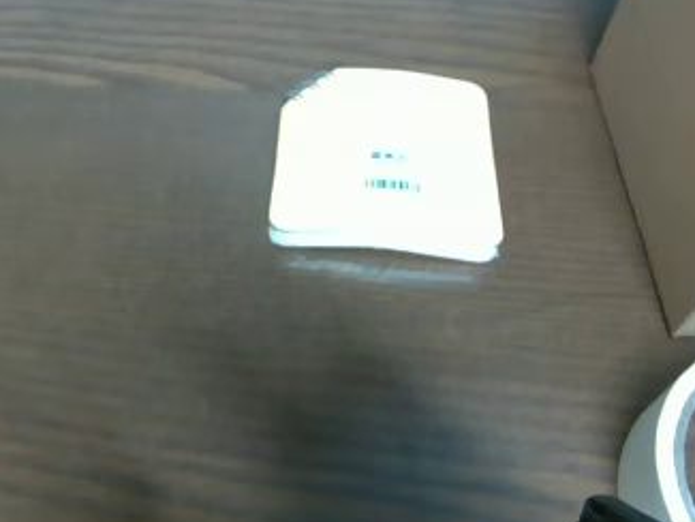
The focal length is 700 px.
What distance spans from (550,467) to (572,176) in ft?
0.387

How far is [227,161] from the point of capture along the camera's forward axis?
267 millimetres

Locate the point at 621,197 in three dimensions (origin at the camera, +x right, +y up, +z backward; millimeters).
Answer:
(98, 23, -273)

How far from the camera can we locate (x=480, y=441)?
210mm

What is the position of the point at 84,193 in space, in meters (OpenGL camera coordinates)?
(-0.100, 0.026, -0.252)

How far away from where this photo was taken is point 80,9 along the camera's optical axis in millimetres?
318

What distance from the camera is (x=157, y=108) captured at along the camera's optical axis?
28.2cm

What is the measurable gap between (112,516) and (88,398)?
0.124ft

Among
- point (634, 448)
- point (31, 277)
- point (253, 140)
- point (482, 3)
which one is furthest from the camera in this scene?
point (482, 3)

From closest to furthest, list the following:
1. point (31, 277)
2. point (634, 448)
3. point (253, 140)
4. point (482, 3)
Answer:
1. point (634, 448)
2. point (31, 277)
3. point (253, 140)
4. point (482, 3)

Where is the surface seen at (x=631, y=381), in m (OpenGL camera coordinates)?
(0.086, -0.037, -0.227)

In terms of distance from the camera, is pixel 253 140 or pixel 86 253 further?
pixel 253 140

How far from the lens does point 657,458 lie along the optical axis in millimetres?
183

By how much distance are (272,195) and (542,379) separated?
107 mm

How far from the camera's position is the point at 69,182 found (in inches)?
10.02

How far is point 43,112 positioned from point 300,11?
0.127 meters

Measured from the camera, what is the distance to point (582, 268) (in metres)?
0.252

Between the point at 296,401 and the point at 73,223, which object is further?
the point at 73,223

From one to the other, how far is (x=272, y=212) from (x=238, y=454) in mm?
86

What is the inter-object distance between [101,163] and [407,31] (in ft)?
0.496

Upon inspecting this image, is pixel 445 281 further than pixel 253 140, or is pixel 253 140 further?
pixel 253 140

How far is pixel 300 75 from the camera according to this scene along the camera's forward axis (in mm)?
301

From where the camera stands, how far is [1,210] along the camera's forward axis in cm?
24.4
